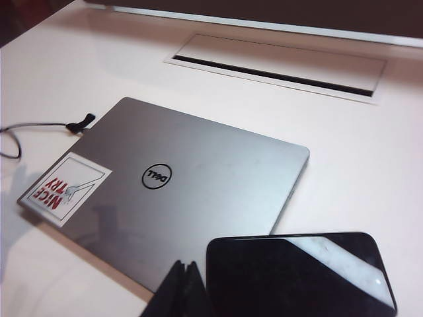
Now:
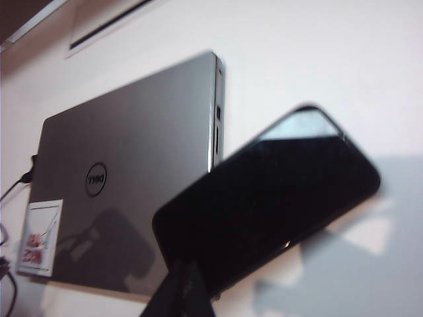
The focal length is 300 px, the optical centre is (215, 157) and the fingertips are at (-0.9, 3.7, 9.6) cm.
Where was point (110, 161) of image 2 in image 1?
[178, 171]
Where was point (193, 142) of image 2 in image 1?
[262, 205]
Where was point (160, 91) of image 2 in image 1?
[250, 149]
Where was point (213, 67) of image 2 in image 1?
[304, 161]
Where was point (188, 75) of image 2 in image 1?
[281, 153]
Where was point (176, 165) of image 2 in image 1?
[239, 214]
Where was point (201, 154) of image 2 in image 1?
[265, 220]
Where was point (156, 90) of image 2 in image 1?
[246, 145]
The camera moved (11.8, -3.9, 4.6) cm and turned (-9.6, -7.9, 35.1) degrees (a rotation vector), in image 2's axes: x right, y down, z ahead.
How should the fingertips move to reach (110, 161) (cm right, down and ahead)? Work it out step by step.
Match in image 1: (178, 171)
Lens distortion: small
With the camera's turn undone = (178, 171) rotated by (9.6, 7.9, -35.1) degrees = (217, 130)
Parallax in x = 217 − 110 = 107 px
Pixels from centre = 217 − 215 = 2 px
Depth = (focal length × move right − pixels from centre × move ahead) / parallax = (300 × 11.8 − 2 × 4.6) / 107 = (3540 − 9.2) / 107 = 3530.8 / 107 = 33.0 cm
Right of the camera = (x − centre x) × depth / focal length = (110 − 215) × 33.0 / 300 = -11.6 cm
Down from the camera = (y − centre y) × depth / focal length = (161 − 157) × 33.0 / 300 = 0.4 cm
Offset = (right, down, depth) − fingertips = (-11.6, 0.4, 33.0) − (-0.9, 3.7, 9.6) = (-10.7, -3.3, 23.4) cm
Is that point where the fingertips would close? no
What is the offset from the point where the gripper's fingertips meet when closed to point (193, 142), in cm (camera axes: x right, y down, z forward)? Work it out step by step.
Match in image 1: (262, 205)
Lens distortion: small
With the camera's turn undone = (262, 205) rotated by (9.6, 7.9, -35.1) degrees = (308, 109)
Parallax in x = 308 − 193 = 115 px
Pixels from centre = 308 − 215 = 93 px
Depth = (focal length × move right − pixels from centre × move ahead) / parallax = (300 × 11.8 − 93 × 4.6) / 115 = (3540 − 427.8) / 115 = 3112.2 / 115 = 27.1 cm
Right of the camera = (x − centre x) × depth / focal length = (193 − 215) × 27.1 / 300 = -2.0 cm
Down from the camera = (y − centre y) × depth / focal length = (142 − 157) × 27.1 / 300 = -1.4 cm
Offset = (right, down, depth) − fingertips = (-2.0, -1.4, 27.1) − (-0.9, 3.7, 9.6) = (-1.1, -5.1, 17.5) cm
Is that point where the fingertips would close? no
